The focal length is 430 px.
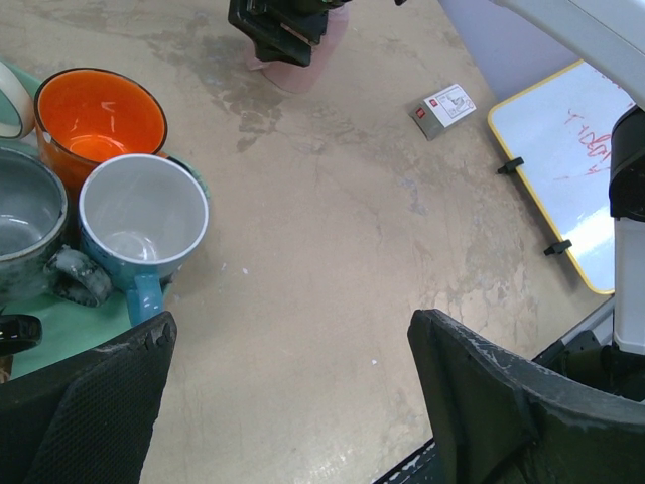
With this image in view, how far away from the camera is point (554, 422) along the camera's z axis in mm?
66

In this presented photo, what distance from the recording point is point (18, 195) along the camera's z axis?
312 millimetres

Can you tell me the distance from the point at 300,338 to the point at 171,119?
0.860 ft

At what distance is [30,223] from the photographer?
13.01 inches

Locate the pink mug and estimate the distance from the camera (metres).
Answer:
[300,80], 0.567 metres

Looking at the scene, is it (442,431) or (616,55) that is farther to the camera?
(616,55)

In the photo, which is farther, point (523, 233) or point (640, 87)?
point (523, 233)

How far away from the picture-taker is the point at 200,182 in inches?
16.77

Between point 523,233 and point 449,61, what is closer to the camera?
point 523,233

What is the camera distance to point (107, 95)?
34.2cm

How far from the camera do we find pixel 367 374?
17.50 inches

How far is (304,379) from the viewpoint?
409 millimetres

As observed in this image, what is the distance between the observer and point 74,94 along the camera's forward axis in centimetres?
32.5

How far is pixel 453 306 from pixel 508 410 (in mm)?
482

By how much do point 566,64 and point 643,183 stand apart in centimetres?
52.8

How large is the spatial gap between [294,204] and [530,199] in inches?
18.31

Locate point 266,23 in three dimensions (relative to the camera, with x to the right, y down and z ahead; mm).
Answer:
(-53, -205, 408)

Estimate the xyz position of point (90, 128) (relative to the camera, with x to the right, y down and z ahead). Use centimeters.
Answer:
(-19.5, -9.5, 36.3)
